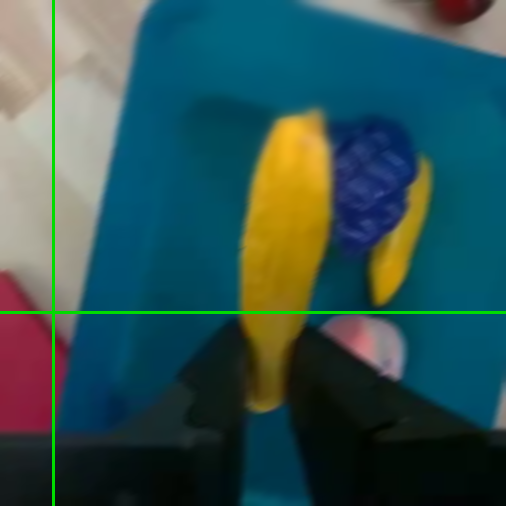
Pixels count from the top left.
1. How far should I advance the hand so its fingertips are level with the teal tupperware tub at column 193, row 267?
roughly 8.5 cm
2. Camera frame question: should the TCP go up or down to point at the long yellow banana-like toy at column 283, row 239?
up
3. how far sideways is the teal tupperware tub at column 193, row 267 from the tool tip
left 2.2 cm
